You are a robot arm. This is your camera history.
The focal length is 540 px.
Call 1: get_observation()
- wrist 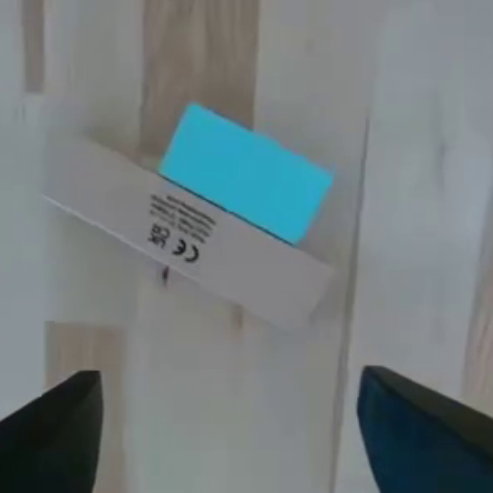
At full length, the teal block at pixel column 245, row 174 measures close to 6 cm.
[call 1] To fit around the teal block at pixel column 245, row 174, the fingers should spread 3 cm.
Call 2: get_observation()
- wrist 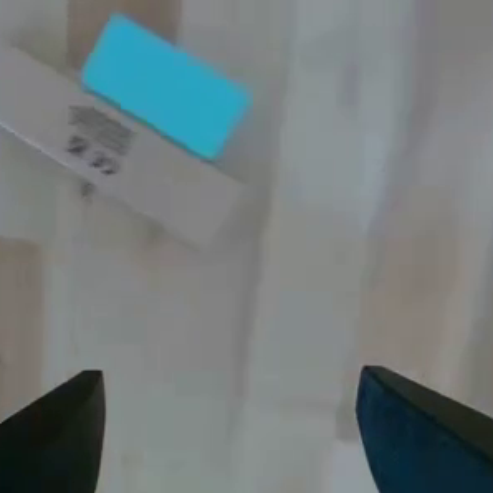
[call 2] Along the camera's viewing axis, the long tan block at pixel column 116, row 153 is 21 cm out.
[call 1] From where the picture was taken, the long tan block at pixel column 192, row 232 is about 21 cm away.
